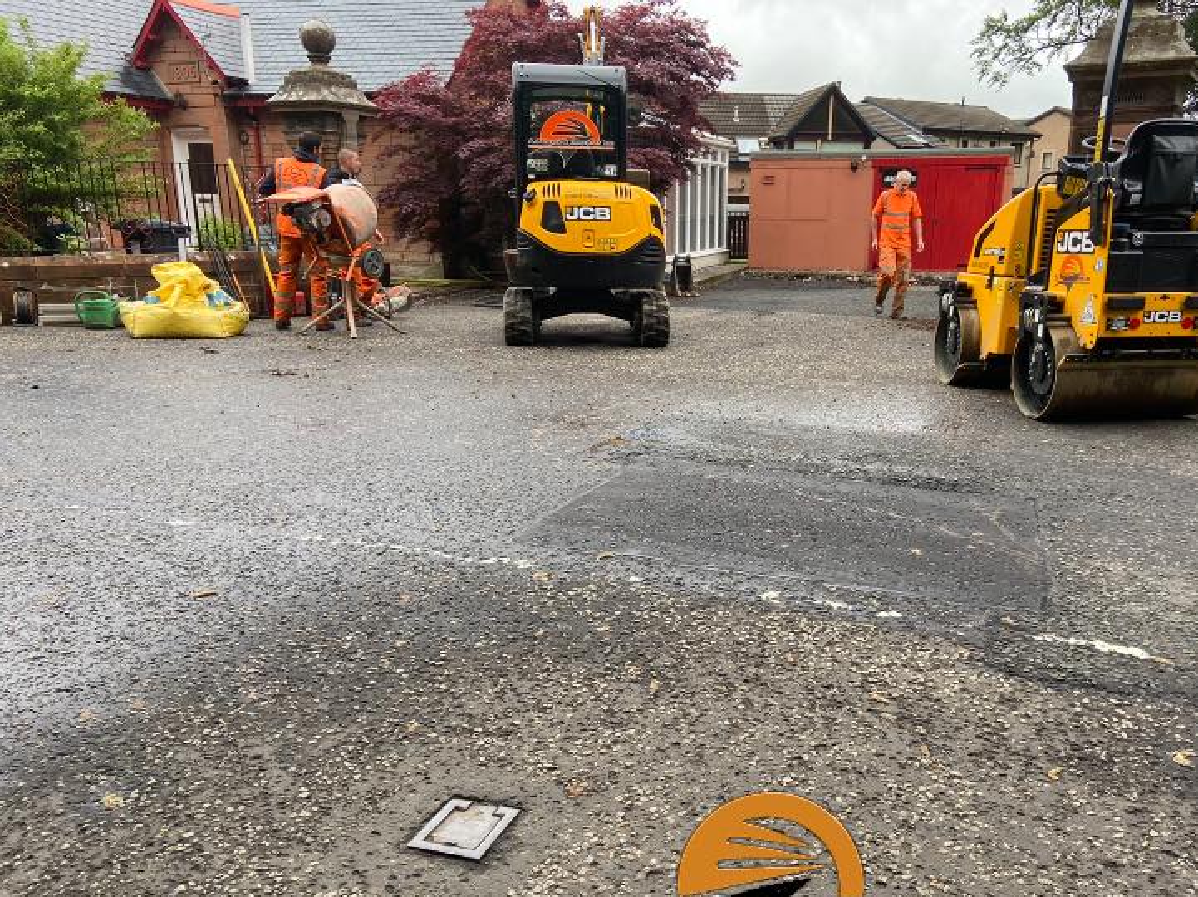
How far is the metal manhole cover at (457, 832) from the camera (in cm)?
257.6
